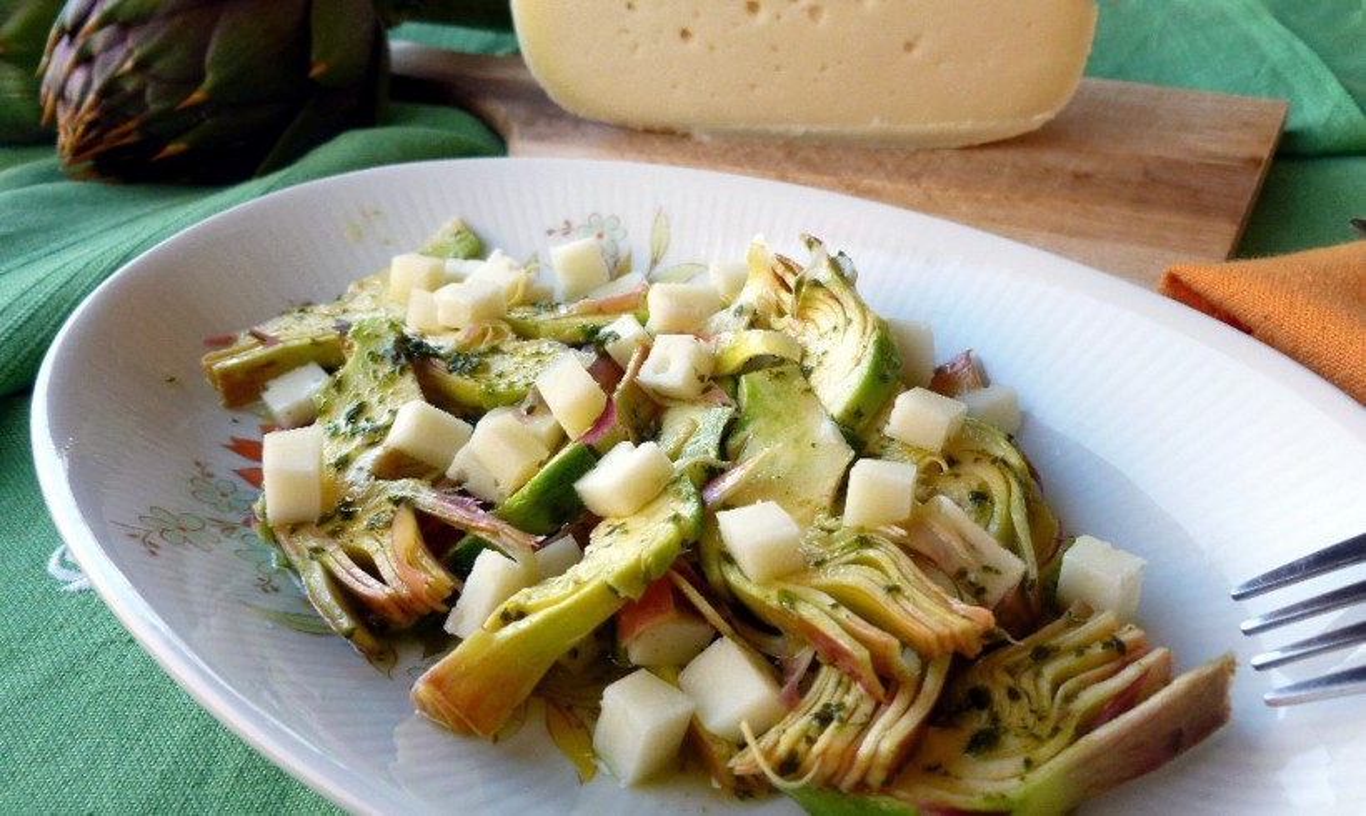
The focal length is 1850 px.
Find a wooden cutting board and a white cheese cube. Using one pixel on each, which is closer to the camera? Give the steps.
Wooden cutting board: at (1013, 190), depth ≈ 49.2 cm
White cheese cube: at (640, 726), depth ≈ 29.4 cm
Comparison: 29.4 < 49.2
Closer to the camera: white cheese cube
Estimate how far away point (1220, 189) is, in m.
0.484
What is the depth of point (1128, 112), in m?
0.536
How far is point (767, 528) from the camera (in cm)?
30.4
